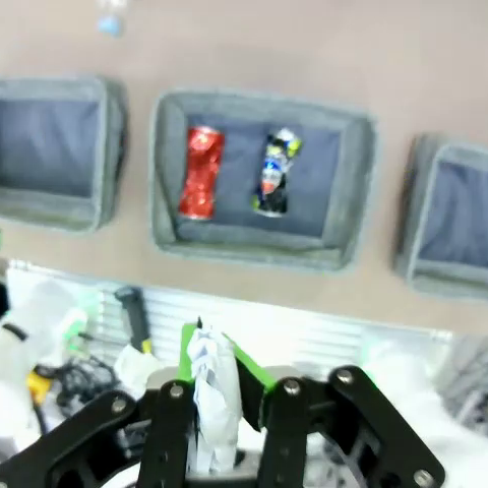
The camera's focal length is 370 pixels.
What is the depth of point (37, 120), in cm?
54.5
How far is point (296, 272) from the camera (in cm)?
56.3
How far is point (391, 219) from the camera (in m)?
0.506
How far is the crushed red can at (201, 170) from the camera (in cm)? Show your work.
Actual size: about 12.1 cm
Edges: (196, 217), (207, 127)
Apparent size = sqrt((207 - 196)^2 + (217 - 127)^2) = 91 px
Distance from the camera = focal length * actual size / apparent size = 370 * 12.1 / 91 = 49.2 cm
